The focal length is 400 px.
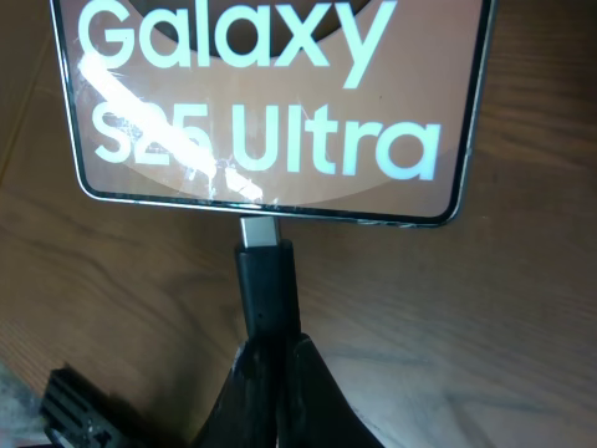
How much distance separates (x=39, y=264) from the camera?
61.5 cm

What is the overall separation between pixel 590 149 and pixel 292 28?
33.9cm

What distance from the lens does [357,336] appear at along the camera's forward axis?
1.232 feet

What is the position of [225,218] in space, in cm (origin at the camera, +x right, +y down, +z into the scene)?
(-8.6, -0.6, 46.7)

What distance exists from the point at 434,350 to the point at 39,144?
711 mm

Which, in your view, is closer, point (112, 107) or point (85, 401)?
point (112, 107)

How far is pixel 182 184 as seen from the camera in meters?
0.09

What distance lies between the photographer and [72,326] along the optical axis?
0.55 meters

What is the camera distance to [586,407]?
0.30 meters

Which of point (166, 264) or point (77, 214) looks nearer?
point (166, 264)

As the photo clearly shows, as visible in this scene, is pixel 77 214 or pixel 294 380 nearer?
pixel 294 380

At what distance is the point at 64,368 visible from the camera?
21.41 inches

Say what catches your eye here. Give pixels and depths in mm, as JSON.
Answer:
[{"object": "charger", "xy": [268, 274], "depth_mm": 95}]

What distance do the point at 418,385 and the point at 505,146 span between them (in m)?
0.21

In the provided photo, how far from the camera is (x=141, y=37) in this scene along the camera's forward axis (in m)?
0.08

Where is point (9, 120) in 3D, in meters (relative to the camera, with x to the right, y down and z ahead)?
(-0.546, -0.196, 0.713)

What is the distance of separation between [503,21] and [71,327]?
0.63 m

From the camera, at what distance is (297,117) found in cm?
7.8
